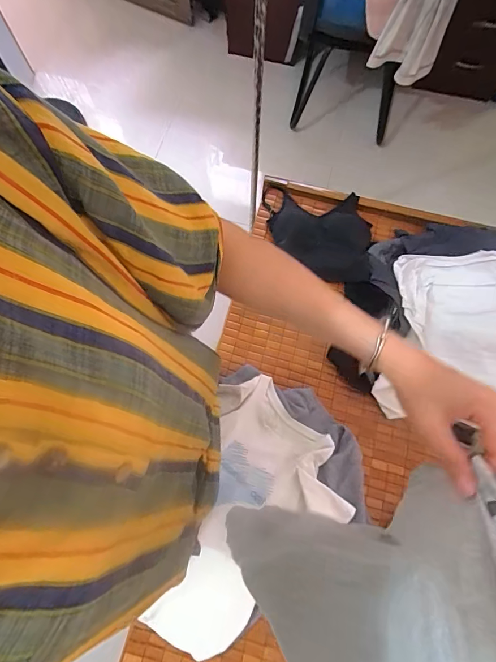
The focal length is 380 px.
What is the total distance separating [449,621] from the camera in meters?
0.29

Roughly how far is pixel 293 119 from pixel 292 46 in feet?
0.97

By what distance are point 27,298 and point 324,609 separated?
401 millimetres

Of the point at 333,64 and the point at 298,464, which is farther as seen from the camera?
the point at 333,64

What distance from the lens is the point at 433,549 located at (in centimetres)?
32.3

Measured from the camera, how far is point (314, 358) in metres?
1.00

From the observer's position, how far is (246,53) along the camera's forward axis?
5.689ft

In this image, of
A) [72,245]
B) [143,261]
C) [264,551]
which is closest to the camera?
[72,245]

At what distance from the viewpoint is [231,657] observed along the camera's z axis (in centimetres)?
81.7

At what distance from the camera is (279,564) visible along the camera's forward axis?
0.52 meters

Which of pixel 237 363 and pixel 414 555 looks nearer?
pixel 414 555

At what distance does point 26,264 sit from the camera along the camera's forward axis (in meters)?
0.19

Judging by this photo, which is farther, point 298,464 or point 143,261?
point 298,464

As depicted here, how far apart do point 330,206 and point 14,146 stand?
104.7cm

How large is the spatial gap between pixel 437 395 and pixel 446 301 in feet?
2.60

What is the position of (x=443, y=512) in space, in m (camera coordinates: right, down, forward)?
(0.157, 0.145, 0.329)

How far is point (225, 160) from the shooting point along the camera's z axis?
245.3 centimetres

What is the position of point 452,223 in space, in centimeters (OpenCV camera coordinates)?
(56.9, -30.8, 107.8)

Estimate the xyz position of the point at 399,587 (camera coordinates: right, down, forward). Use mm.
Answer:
(124, 211, 339)

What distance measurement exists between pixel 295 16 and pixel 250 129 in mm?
870

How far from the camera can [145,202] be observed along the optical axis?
286 millimetres

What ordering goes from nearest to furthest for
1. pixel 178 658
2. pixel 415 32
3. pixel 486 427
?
pixel 486 427
pixel 178 658
pixel 415 32

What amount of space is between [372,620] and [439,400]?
0.646 feet
